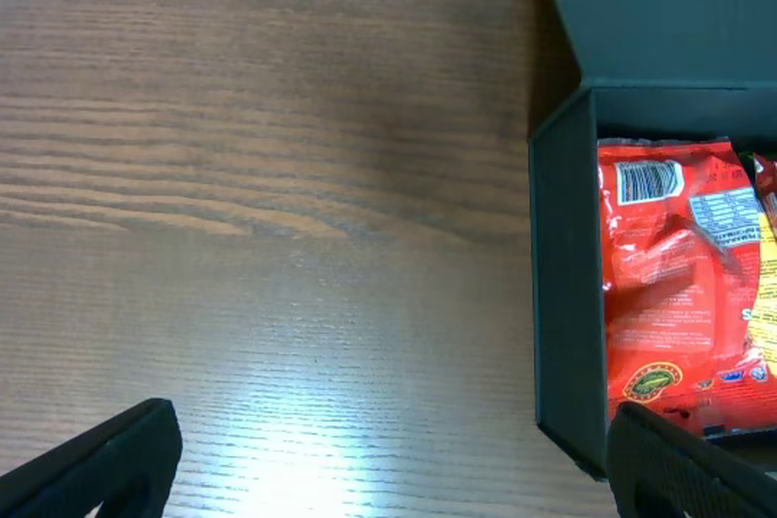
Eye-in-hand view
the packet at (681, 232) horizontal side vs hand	Right
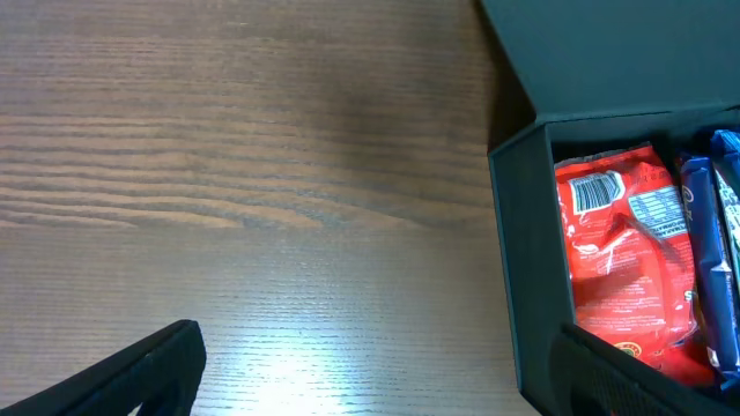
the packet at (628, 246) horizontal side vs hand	Right
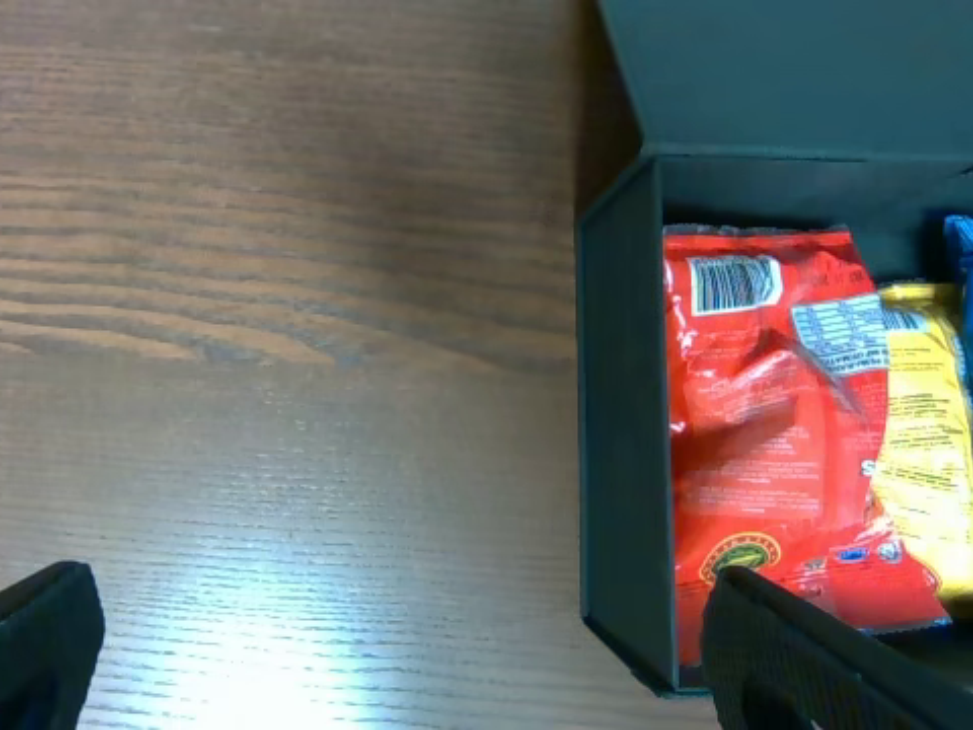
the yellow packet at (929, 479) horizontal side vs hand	Right
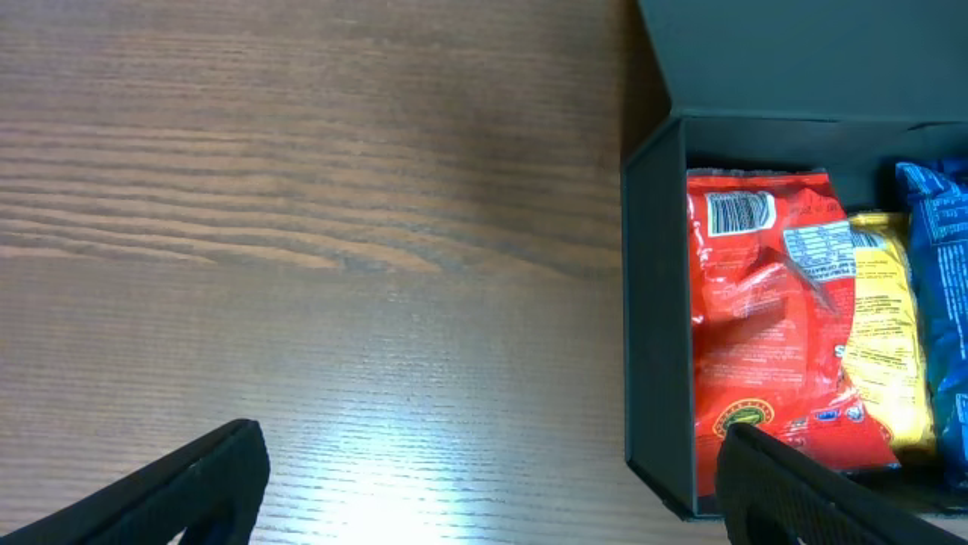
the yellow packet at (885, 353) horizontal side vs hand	Right
